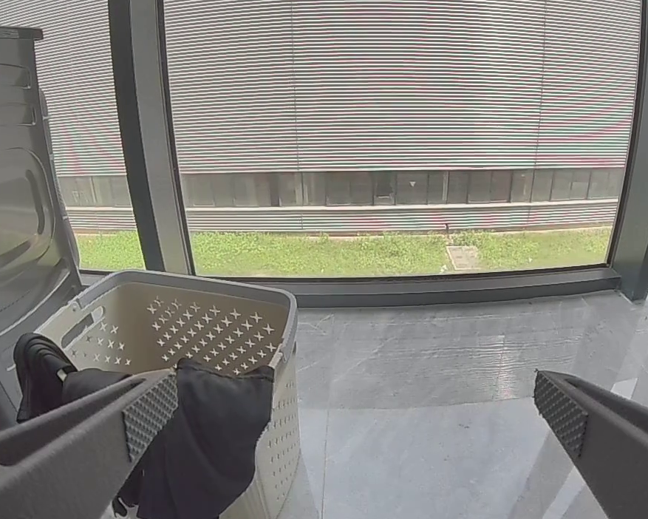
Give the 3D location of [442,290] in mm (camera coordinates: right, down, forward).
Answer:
(360, 100, 1152)

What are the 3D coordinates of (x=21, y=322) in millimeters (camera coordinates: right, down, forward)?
(-657, 165, 729)

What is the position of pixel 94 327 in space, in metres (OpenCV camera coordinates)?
(-0.403, 0.133, 0.636)

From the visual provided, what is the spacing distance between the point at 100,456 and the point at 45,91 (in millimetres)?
1344

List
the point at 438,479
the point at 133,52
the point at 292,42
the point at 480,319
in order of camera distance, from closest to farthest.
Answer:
1. the point at 438,479
2. the point at 133,52
3. the point at 292,42
4. the point at 480,319

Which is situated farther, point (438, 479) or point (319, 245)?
point (319, 245)

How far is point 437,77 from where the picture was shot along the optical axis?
919 millimetres

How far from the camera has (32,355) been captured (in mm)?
467

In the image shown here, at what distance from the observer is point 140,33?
80.0 cm

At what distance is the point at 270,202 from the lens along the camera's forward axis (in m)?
1.12

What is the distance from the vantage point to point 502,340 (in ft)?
3.25

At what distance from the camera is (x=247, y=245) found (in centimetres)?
119.4

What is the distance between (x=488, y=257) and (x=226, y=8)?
1076 mm

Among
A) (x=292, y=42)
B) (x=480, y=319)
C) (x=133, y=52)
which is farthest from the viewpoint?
(x=480, y=319)

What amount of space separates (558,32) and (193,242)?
4.150 ft

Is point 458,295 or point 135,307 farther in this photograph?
point 458,295

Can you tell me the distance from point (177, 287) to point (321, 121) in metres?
0.59

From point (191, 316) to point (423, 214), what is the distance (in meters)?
0.72

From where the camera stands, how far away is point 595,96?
35.72 inches

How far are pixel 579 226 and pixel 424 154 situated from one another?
601 mm

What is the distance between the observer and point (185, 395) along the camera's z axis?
1.330 ft

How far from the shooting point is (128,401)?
3.61 inches

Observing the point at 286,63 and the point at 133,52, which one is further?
the point at 286,63
